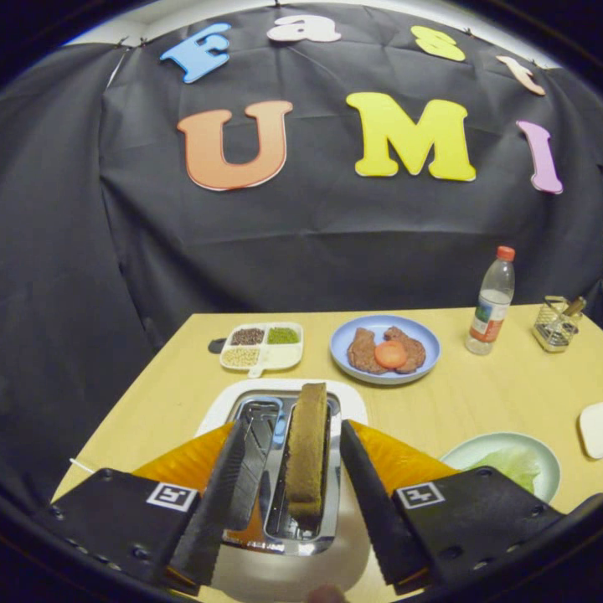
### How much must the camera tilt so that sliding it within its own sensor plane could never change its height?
64°

